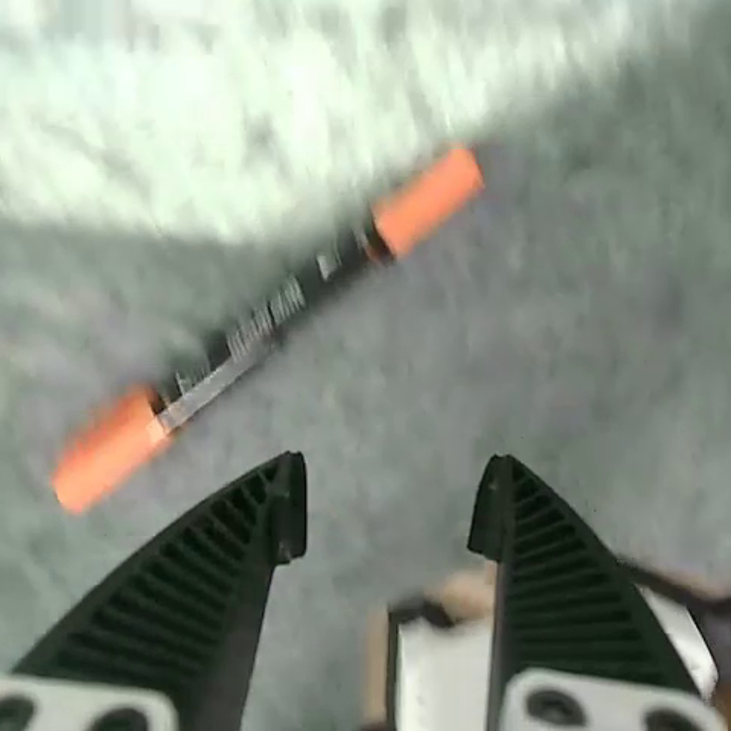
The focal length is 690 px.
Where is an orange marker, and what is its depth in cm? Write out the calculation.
Location: (267, 328)
Endpoints: (55, 491), (474, 155)
Size in pixels = √((474 − 55)² + (491 − 155)²) = 537 px
Physical size ≈ 13.9 cm
Depth = focal length × physical size / size in pixels = 690 × 13.9 / 537 = 17.9 cm
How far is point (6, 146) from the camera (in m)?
0.16
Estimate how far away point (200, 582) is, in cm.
9.6
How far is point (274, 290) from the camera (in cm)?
17.7
